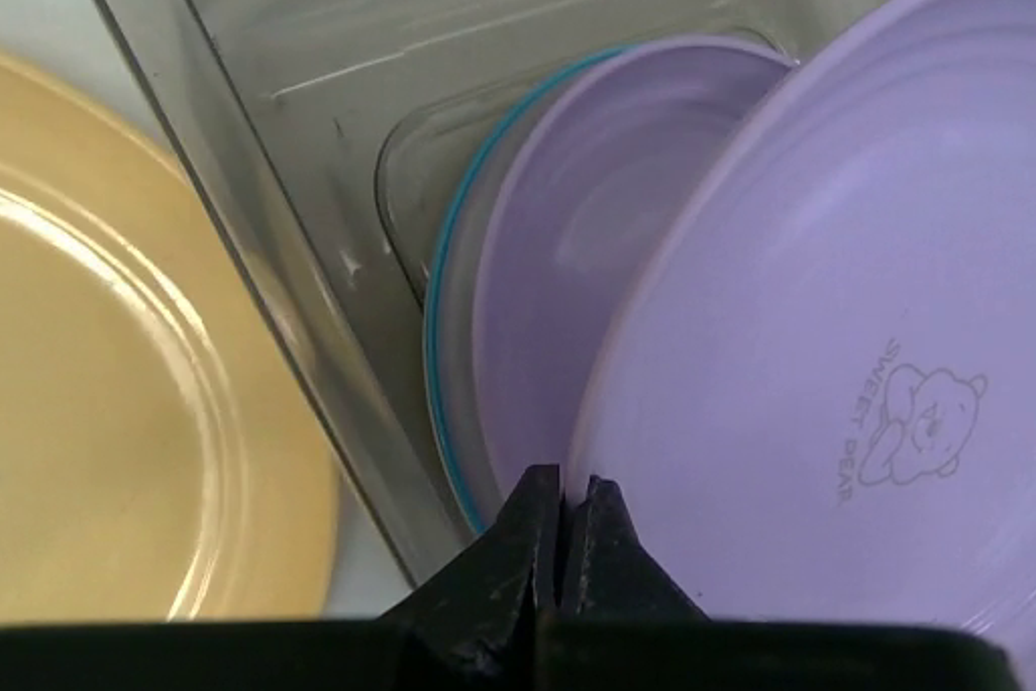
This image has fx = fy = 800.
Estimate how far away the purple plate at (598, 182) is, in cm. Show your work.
Real span ≈ 12.5 cm
Edge pixels: (479, 417), (697, 36)
Span in pixels = √((697 - 479)² + (417 - 36)²) = 439 px
Depth = focal length · real span / span in pixels = 800 · 12.5 / 439 = 22.8 cm
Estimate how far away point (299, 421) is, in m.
0.211
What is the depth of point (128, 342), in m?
0.189
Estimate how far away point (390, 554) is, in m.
0.224
